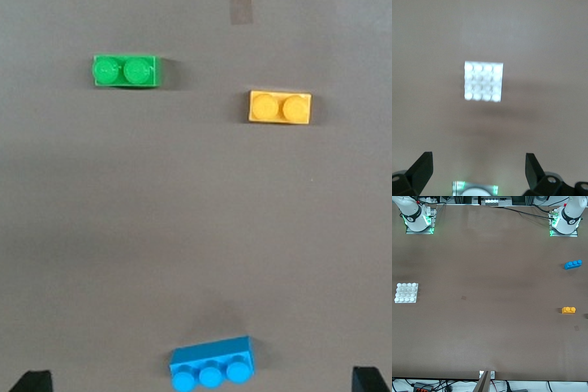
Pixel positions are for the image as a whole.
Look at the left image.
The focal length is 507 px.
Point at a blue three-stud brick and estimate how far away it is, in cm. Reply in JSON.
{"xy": [215, 363], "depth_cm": 58.5}
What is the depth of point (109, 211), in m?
0.586
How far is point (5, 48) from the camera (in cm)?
54.9
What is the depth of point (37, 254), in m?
0.597
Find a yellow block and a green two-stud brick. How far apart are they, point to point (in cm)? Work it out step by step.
Yellow block: at (280, 106), depth ≈ 52.4 cm
Green two-stud brick: at (125, 70), depth ≈ 50.3 cm
Offset in the image plane ≈ 16.0 cm
Depth offset = 52.4 - 50.3 = 2.1 cm
Distance = √(offset in the image plane² + depth offset²) = √(16.0² + 2.1²) = 16.1 cm
